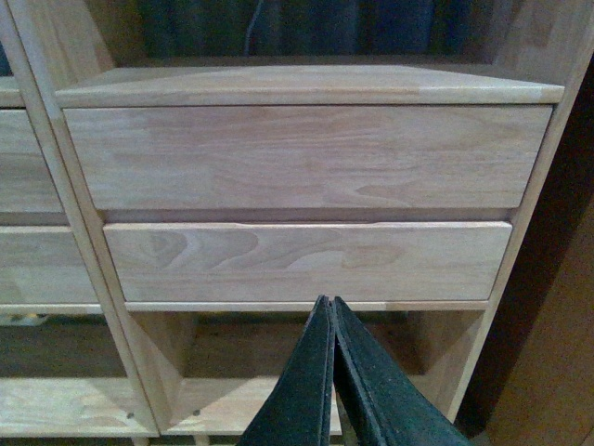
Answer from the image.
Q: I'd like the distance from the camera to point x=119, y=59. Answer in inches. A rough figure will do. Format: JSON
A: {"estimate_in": 21}
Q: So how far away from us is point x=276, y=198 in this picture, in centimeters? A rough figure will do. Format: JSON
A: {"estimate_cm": 46}
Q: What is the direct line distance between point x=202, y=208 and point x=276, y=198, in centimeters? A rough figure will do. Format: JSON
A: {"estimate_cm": 9}
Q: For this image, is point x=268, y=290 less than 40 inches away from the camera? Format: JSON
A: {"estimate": true}
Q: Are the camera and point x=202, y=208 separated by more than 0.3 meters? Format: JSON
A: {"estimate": true}
